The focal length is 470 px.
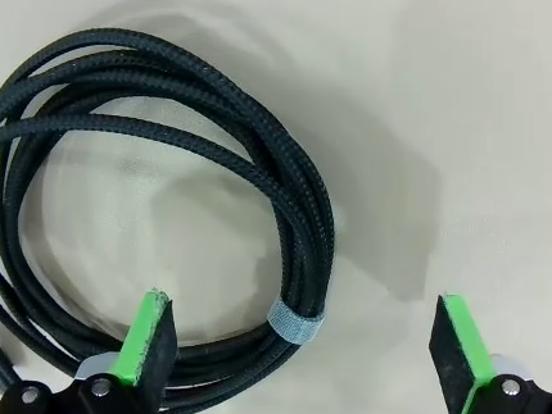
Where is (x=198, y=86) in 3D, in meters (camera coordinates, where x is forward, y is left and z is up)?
(0.120, 0.021, 0.032)

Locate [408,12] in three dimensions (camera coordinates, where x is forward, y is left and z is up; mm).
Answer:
(123, -38, 56)

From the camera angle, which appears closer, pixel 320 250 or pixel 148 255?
pixel 320 250

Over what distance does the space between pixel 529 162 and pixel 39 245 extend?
17.5 cm

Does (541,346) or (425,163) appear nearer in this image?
(425,163)

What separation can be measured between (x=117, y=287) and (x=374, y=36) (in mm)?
123

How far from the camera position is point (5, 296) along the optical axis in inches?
6.31

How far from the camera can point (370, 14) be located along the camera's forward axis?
0.405ft

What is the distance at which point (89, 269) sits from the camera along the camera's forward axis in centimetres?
16.3

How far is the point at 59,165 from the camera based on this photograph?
0.15m

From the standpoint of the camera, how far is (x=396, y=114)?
0.14 meters

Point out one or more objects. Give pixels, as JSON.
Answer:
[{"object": "braided cable coil", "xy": [135, 227]}]

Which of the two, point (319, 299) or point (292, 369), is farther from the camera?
point (292, 369)

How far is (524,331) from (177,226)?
0.14 metres

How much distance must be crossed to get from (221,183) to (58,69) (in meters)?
0.06

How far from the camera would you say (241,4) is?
125 mm

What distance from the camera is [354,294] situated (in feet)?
0.53

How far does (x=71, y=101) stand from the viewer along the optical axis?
12.9cm
